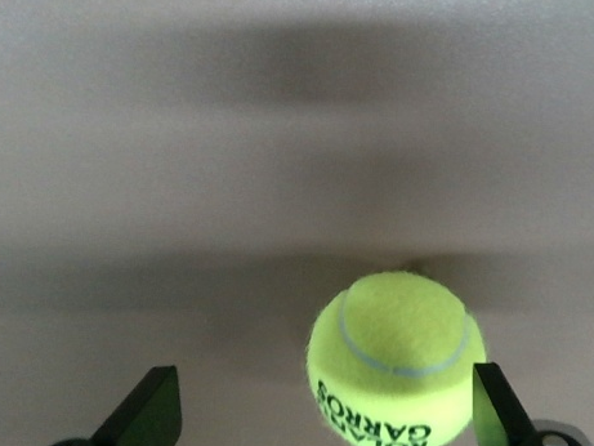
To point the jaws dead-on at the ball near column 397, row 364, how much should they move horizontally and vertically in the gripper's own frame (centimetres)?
right: 2.4; up: 0.2
